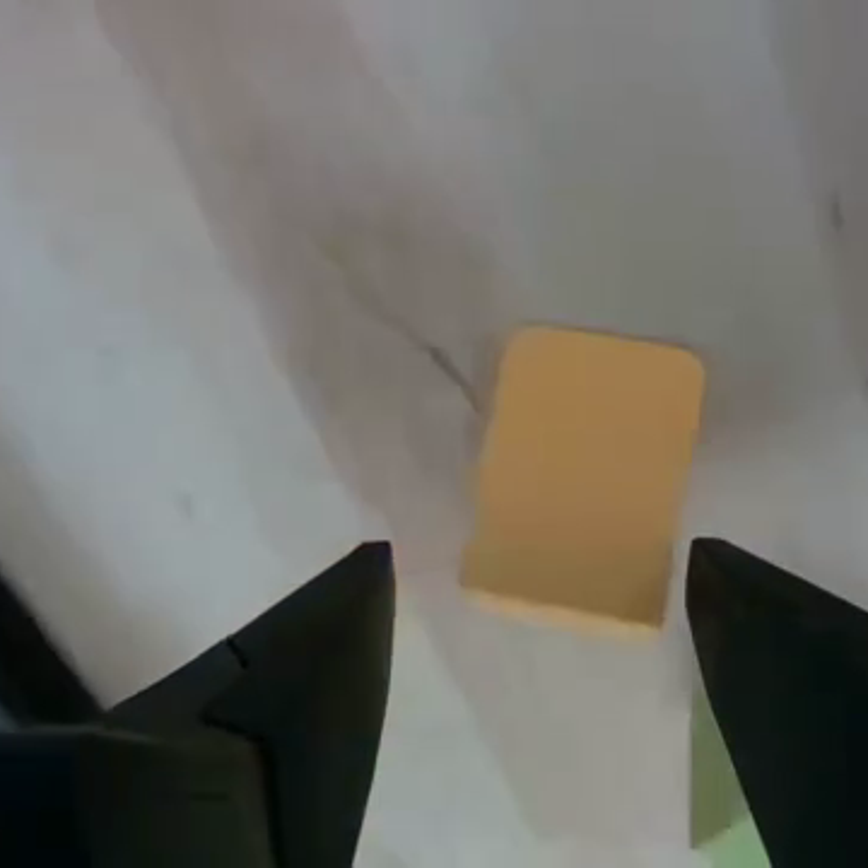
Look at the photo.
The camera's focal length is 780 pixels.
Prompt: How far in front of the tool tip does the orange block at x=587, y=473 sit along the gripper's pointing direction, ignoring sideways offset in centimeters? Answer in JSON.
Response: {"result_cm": 1.6}

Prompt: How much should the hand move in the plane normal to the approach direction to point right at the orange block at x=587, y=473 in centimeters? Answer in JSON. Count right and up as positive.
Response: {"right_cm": 0.8, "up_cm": 0.9}

